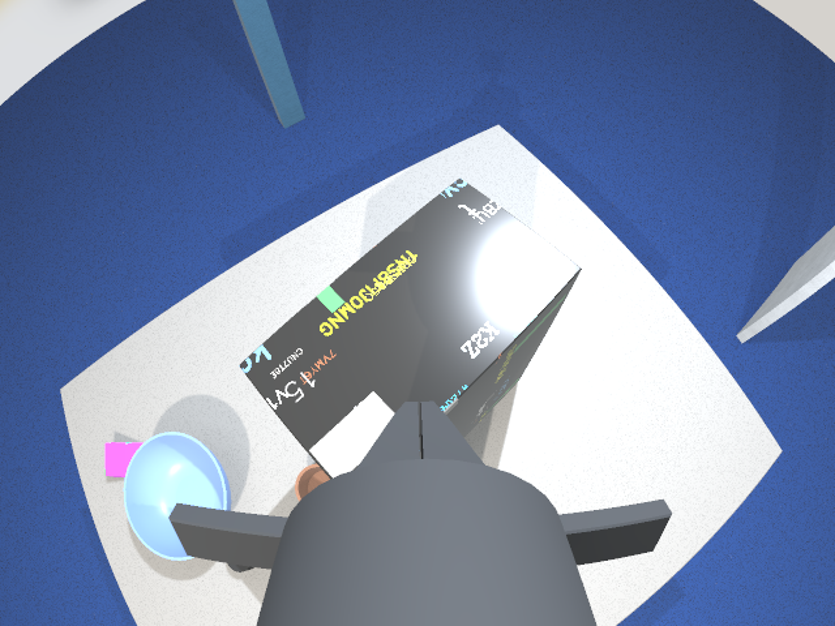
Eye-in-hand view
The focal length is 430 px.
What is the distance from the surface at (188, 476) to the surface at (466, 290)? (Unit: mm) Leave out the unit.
382
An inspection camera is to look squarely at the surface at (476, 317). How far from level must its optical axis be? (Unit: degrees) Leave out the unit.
90
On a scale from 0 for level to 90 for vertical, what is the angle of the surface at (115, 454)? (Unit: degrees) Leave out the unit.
19
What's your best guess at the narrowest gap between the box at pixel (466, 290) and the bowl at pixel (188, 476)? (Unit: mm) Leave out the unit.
116
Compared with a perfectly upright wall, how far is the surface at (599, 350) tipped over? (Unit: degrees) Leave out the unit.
90
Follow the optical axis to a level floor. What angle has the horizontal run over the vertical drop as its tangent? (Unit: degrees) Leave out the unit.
24
